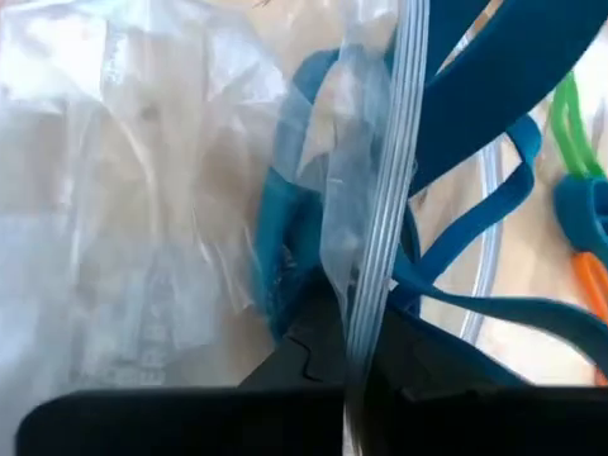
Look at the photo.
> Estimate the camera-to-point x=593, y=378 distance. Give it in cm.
17.9
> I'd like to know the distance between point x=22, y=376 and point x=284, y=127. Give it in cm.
9.1
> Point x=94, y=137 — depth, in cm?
10.0
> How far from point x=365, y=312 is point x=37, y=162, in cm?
8.0
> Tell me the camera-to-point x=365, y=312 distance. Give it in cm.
8.2
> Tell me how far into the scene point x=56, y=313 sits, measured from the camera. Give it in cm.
8.8
